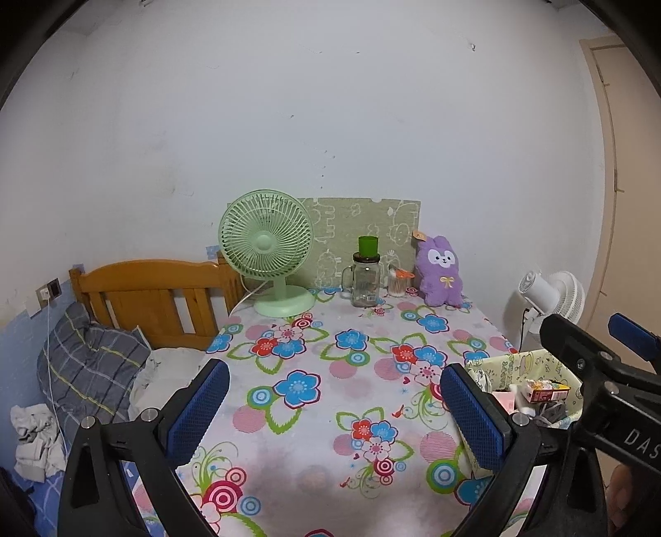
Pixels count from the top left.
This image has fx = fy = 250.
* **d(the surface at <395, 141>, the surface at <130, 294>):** 1100 mm.
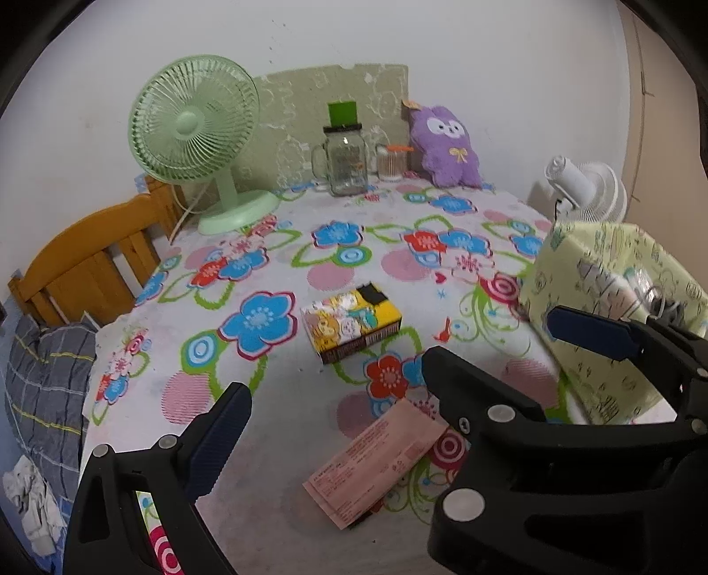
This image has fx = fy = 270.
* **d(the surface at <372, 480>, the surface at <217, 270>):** 328 mm.
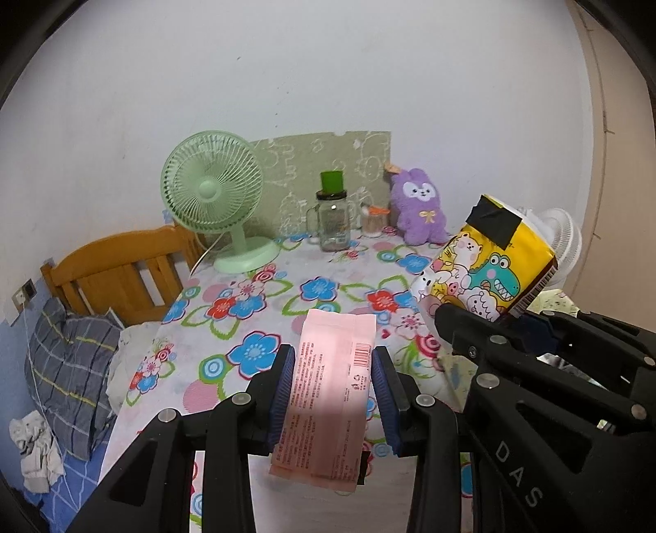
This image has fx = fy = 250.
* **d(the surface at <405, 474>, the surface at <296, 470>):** 178 mm.
